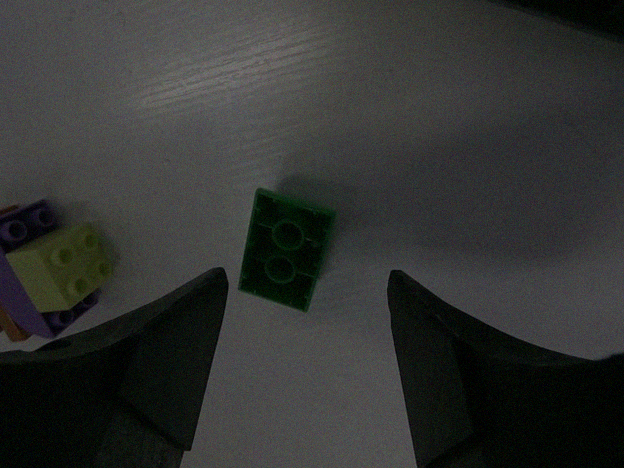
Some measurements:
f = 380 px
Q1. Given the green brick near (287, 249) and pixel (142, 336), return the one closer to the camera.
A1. pixel (142, 336)

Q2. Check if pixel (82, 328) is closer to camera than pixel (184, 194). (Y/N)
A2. N

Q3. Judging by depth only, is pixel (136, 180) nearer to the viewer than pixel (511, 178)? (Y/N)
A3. N

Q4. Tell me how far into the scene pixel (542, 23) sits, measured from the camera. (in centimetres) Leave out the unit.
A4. 12.1

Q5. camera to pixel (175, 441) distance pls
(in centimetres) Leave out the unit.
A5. 10.0

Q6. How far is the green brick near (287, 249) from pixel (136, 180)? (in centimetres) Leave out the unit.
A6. 7.9

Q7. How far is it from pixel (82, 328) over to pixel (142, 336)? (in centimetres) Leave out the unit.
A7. 17.0

